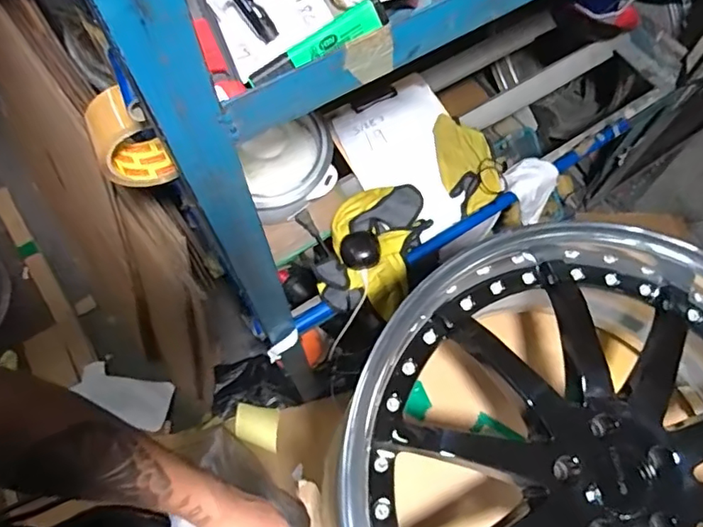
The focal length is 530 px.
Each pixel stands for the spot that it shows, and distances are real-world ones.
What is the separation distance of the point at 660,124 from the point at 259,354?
124.0cm

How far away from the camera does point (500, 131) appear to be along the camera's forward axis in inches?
69.27

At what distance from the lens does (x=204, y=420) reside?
151.1 centimetres

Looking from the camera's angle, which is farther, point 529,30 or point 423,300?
point 529,30

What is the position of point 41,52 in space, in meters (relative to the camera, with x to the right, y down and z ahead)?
(-0.654, -0.446, 1.153)

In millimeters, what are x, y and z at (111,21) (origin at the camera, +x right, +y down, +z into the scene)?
(-120, -122, 272)

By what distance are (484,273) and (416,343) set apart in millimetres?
115

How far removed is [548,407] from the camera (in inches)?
21.43

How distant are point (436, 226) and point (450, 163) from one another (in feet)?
0.411

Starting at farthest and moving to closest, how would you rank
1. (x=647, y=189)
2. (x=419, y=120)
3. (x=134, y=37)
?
1. (x=647, y=189)
2. (x=419, y=120)
3. (x=134, y=37)

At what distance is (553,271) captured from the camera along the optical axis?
60.3cm

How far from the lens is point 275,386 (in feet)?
4.959

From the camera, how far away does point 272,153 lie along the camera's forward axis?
0.805 metres

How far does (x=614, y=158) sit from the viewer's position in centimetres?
147.9

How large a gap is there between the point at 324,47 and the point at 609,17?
104.8cm

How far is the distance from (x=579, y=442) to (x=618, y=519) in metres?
0.072

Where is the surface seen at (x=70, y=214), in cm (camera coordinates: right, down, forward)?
(-78.6, -14.0, 153.7)

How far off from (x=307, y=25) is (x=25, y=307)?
167.0 centimetres

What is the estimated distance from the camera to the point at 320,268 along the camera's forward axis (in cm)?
89.5

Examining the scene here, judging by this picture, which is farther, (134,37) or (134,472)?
(134,472)

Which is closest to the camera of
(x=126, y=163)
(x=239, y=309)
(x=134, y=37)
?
(x=134, y=37)

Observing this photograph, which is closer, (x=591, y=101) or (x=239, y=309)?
(x=239, y=309)

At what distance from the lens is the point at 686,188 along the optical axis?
1.965 meters
